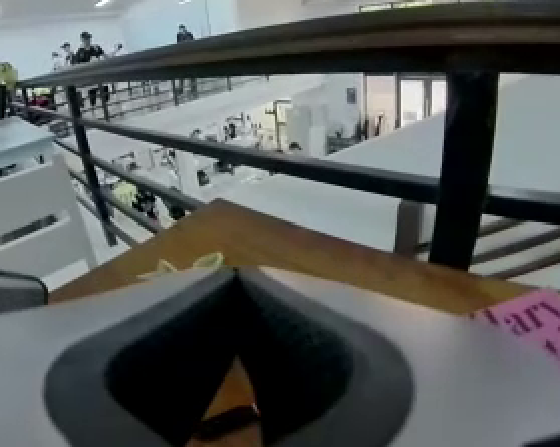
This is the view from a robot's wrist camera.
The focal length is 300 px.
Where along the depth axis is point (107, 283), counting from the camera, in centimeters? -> 36.5 cm
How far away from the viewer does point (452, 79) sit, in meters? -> 0.300 m
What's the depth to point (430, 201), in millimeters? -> 404 mm
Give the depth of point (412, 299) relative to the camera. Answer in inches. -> 12.8 in
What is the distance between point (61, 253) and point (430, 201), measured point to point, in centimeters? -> 66.2 cm
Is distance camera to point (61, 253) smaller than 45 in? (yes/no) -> yes
